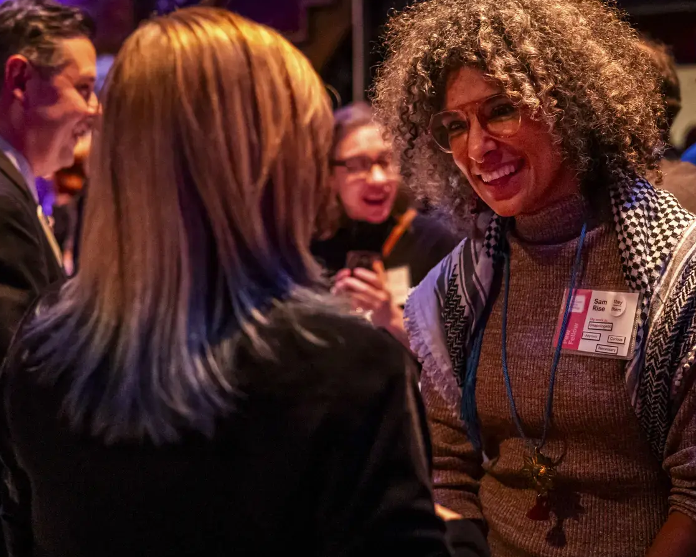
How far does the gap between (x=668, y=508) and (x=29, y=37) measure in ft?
6.47

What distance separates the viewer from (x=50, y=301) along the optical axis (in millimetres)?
1103

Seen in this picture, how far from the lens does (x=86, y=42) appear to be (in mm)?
2257

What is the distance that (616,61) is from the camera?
5.05 feet

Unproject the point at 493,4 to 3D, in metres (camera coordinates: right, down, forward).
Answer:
(0.30, -0.55, 1.55)

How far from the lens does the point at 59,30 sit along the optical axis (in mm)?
2180

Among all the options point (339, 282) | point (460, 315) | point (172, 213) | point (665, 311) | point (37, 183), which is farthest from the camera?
point (37, 183)

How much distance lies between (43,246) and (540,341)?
1.17 m

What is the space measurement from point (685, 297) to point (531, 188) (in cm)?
36

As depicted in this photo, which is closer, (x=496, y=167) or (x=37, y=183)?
(x=496, y=167)

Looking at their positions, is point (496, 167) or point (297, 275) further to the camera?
point (496, 167)

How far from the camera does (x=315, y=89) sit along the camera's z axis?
39.8 inches

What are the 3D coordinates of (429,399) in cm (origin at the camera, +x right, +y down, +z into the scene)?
(18, 27, 173)

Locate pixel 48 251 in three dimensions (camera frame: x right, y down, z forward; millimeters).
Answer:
(-735, -66, 1910)

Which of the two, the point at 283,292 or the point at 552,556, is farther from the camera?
the point at 552,556

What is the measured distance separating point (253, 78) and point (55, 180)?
3603 mm

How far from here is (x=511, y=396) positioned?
1515 millimetres

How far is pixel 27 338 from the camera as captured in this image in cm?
106

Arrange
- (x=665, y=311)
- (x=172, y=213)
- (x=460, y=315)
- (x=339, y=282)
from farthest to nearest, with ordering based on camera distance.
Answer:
(x=339, y=282) → (x=460, y=315) → (x=665, y=311) → (x=172, y=213)

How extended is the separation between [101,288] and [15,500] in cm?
39

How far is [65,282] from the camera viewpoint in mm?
1129

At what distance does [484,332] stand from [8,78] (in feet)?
4.83

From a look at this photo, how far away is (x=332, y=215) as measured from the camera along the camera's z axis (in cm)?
308
